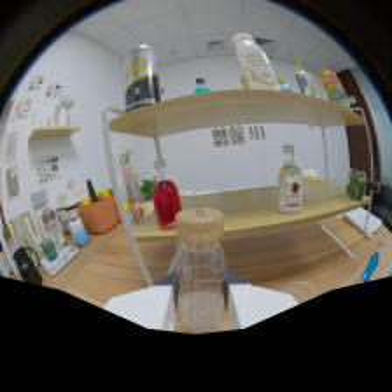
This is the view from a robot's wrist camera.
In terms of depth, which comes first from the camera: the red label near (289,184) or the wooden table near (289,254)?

the red label

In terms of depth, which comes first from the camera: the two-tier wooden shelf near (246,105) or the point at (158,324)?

the point at (158,324)

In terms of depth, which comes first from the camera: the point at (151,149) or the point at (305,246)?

the point at (305,246)

